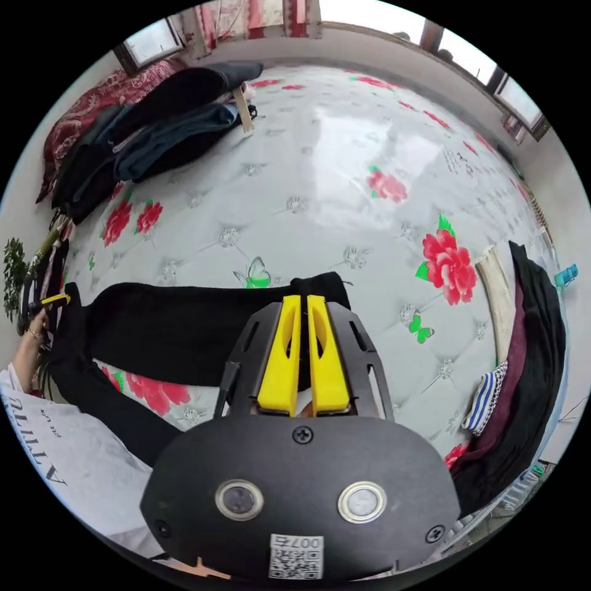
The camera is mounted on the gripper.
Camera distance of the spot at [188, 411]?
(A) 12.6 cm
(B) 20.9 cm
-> (B) 20.9 cm
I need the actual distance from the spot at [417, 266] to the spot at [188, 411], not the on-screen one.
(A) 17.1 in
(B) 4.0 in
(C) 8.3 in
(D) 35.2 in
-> (A) 17.1 in
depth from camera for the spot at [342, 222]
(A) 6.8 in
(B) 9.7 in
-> (B) 9.7 in
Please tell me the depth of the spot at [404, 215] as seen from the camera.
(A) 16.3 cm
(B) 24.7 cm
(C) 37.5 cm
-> (B) 24.7 cm
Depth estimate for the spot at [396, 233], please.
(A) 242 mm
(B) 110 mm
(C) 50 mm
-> (A) 242 mm
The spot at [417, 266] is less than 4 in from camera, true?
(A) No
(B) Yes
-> (A) No
